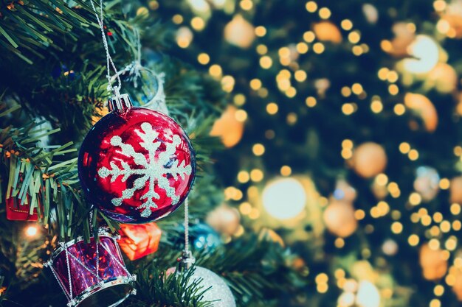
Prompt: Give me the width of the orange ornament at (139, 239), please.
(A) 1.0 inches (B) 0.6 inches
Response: (A) 1.0 inches

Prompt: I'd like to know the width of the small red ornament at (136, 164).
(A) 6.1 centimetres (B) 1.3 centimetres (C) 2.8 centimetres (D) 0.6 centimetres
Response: (A) 6.1 centimetres

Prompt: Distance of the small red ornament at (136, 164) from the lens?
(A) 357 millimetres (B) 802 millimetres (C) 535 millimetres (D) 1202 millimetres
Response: (A) 357 millimetres

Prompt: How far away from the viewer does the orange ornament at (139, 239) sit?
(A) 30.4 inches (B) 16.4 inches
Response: (B) 16.4 inches

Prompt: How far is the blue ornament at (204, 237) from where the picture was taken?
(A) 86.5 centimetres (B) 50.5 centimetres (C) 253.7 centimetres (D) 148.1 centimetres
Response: (B) 50.5 centimetres

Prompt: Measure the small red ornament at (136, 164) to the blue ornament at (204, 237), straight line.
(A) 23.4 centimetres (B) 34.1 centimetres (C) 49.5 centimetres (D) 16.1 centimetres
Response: (D) 16.1 centimetres

